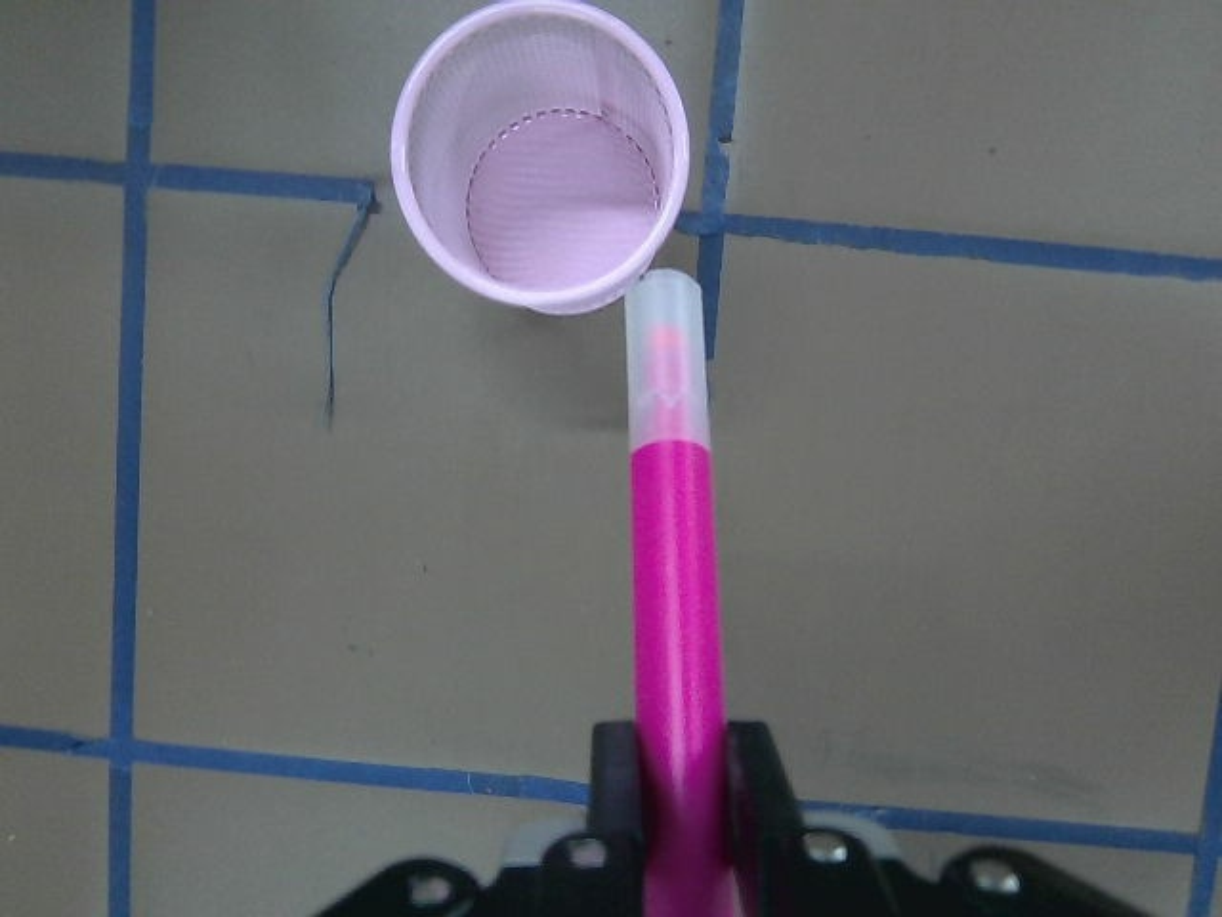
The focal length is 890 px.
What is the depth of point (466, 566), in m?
0.380
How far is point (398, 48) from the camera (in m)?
0.360
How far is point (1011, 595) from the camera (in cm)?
37.5
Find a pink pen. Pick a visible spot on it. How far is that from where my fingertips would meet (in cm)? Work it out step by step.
Where the fingertips would meet: pixel (680, 778), depth ~ 16.0 cm
Pink pen: pixel (680, 707), depth ~ 15.1 cm
Forward = object depth - fingertip depth = 15.1 - 16.0 = -0.9 cm
Right of the fingertips ~ -0.1 cm
Down from the fingertips ~ -1.5 cm
Total distance = sqrt(forward**2 + right**2 + down**2) = sqrt((-0.9)**2 + (-0.1)**2 + (-1.5)**2) = 1.8 cm
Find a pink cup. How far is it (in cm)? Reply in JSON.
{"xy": [541, 123], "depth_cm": 35.8}
